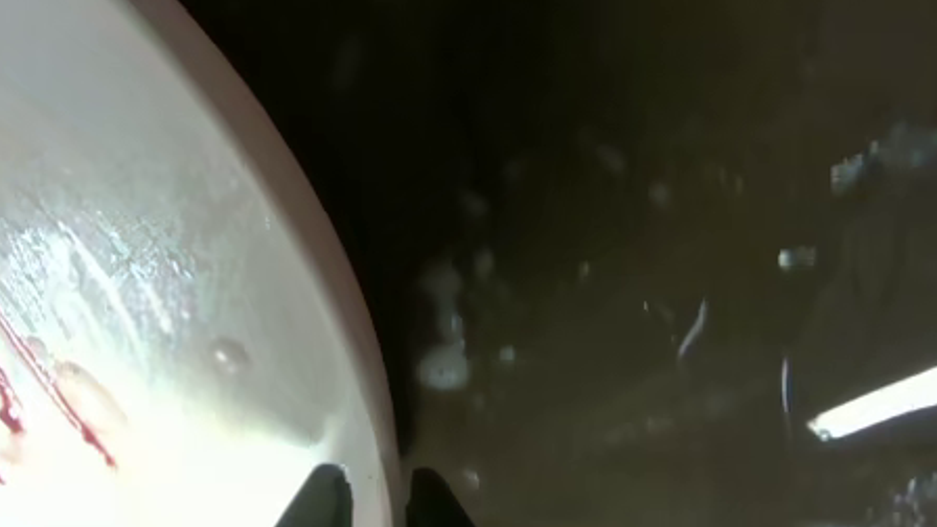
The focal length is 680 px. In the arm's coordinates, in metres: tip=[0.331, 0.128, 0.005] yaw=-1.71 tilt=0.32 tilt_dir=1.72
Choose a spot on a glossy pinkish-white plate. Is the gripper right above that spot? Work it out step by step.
Glossy pinkish-white plate: pixel (47, 377)
Going straight down, the gripper lands at: (384, 466)
Error right in the picture ~ -0.062 m
Error up in the picture ~ 0.000 m
Picture right, in the arm's axes = (cos(yaw), sin(yaw)) = (cos(-1.71), sin(-1.71)) = (-0.139, -0.990)
Picture up, in the arm's axes = (-sin(yaw), cos(yaw)) = (0.990, -0.139)
Move = error right * picture right + error up * picture up = -0.062 * (-0.139, -0.990) + 0.000 * (0.990, -0.139) = (0.009, 0.061) m
Goal = tip + move = (0.331, 0.128) + (0.009, 0.061) = (0.340, 0.189) m
Distance to move = sqrt(0.009**2 + 0.061**2) = 0.062 m
Lined up (within 0.02 m)? 0.062 >= 0.02, so no
